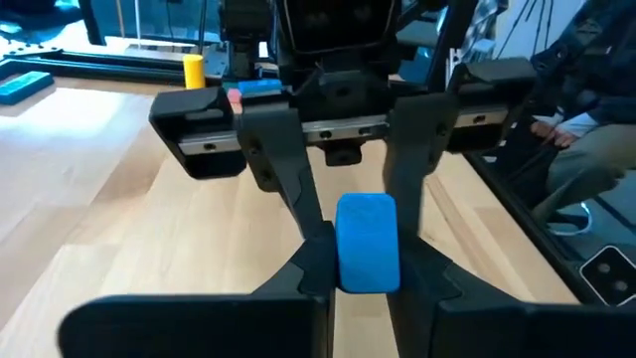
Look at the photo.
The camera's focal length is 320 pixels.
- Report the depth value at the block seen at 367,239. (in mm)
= 82
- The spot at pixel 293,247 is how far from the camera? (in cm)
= 30.3
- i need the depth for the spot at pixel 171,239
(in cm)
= 29.1
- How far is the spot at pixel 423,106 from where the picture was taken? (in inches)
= 5.5
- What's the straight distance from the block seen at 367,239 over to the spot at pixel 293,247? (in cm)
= 22.9
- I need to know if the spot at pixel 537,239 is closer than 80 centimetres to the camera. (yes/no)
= Yes.
